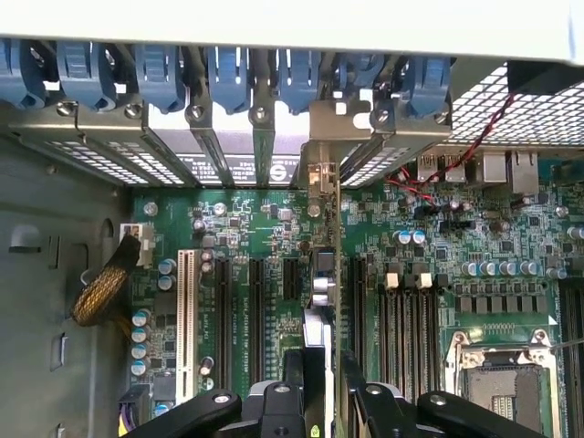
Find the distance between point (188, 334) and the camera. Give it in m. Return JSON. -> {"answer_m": 0.205}
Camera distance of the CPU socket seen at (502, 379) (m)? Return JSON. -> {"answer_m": 0.228}
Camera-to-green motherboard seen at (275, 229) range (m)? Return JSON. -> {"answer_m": 0.226}
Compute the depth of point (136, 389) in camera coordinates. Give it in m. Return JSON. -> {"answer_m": 0.203}
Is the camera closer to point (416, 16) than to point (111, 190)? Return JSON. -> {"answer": true}
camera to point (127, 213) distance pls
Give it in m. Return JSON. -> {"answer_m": 0.220}
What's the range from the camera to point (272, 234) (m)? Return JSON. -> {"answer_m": 0.226}
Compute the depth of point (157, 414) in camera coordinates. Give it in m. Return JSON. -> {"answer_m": 0.204}
